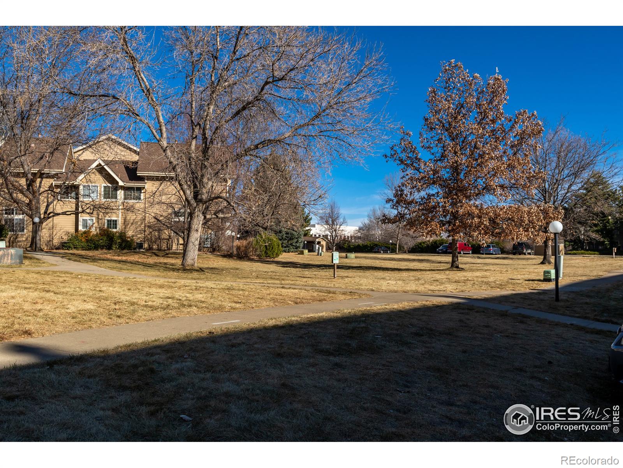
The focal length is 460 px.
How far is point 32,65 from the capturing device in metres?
15.2

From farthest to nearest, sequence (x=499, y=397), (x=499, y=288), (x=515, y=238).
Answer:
(x=515, y=238) > (x=499, y=288) > (x=499, y=397)

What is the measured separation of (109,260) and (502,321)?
18.7m

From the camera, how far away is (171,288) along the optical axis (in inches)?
480

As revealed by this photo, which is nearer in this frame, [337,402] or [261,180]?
[337,402]

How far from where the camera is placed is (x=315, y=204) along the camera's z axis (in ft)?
61.0

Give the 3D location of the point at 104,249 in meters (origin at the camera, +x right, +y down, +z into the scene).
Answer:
(-14.29, 1.03, 31.66)

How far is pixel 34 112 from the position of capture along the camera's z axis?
2194 centimetres

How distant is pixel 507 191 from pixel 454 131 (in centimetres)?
420

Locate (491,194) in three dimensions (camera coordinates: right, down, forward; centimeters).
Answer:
(942, -207, 2408)

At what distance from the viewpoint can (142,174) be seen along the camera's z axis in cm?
3347

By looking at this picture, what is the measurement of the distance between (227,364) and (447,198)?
20.2 meters

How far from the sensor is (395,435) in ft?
12.0

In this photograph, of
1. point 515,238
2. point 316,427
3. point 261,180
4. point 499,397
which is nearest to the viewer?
point 316,427

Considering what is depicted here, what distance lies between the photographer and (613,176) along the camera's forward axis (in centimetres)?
3112

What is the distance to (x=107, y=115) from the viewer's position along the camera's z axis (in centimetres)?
1644

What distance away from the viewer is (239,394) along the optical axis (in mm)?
4395

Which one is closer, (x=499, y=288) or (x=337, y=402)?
(x=337, y=402)

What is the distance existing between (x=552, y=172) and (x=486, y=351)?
2933cm

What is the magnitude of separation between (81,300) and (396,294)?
27.1 feet

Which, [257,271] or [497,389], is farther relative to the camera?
[257,271]

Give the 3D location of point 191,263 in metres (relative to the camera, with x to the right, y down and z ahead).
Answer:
(-5.41, 1.32, 20.69)

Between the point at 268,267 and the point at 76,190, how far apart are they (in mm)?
16078
